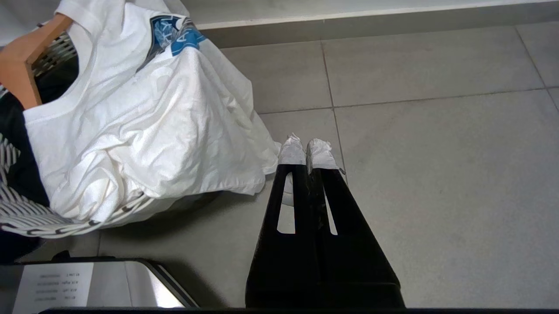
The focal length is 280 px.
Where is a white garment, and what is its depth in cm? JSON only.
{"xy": [156, 132], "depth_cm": 36.6}
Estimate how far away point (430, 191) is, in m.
0.71
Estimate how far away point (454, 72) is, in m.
0.82
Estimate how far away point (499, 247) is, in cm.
66.0
